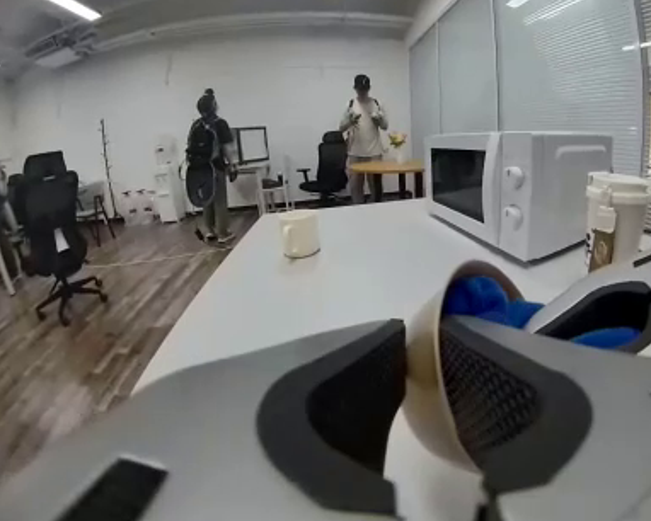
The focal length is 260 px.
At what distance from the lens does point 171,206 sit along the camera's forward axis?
12.435 ft

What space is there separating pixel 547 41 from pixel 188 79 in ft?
14.340

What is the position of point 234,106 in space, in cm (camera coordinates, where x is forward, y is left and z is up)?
(332.4, 143.1, 207.6)

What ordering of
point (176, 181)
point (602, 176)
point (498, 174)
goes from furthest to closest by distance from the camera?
point (176, 181), point (498, 174), point (602, 176)

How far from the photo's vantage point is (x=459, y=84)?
1751 millimetres

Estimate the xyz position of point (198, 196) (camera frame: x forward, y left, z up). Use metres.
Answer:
(2.737, 1.379, 0.611)

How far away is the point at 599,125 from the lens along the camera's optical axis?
0.624 meters

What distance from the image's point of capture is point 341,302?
1.399 feet

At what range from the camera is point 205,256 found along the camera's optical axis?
265.0cm

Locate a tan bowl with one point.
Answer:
(423, 395)

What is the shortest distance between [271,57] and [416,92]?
217.0 cm

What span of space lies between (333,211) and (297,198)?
9.542 ft

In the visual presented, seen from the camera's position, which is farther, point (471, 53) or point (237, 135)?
point (237, 135)

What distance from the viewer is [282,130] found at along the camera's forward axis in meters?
3.427

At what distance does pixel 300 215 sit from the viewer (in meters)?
0.584

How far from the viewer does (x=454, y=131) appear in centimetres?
204.7

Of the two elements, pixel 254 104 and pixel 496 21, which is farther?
pixel 254 104

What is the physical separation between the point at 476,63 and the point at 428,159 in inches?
68.19
